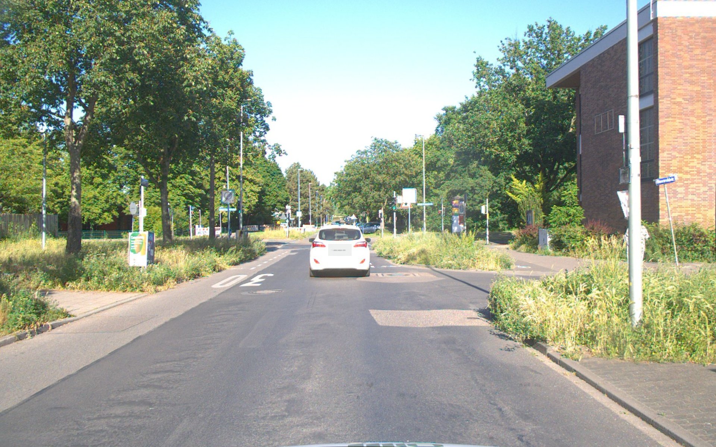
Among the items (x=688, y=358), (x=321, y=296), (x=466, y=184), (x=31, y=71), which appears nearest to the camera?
(x=688, y=358)

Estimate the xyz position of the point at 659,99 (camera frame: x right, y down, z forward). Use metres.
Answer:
(12.38, -4.82, 25.18)

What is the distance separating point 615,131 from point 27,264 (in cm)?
2560

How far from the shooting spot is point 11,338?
8287 millimetres

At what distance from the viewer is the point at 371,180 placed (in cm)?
7322

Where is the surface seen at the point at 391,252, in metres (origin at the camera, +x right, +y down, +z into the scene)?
(1.24, 1.43, 27.71)

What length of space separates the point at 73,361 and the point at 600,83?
1166 inches

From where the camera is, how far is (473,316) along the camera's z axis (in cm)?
977

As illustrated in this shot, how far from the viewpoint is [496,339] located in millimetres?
7809

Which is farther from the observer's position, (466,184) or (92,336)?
(466,184)

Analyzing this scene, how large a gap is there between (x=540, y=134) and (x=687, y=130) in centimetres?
1632

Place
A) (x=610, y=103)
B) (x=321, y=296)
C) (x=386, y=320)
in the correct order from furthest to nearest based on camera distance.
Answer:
(x=610, y=103) > (x=321, y=296) > (x=386, y=320)

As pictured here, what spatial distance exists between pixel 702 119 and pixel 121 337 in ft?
81.9

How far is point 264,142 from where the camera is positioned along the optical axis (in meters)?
37.2

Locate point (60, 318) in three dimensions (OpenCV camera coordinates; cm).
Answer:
(-511, 159, 1014)

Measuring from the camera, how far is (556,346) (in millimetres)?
7080

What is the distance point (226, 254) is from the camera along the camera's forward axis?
24.6 metres

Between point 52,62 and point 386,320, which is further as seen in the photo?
point 52,62

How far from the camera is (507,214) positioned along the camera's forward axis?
74706 mm

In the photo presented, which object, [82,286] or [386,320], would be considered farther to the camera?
[82,286]

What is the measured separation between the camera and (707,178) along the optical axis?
994 inches

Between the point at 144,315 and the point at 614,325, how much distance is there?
25.1ft

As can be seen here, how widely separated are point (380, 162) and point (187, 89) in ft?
183
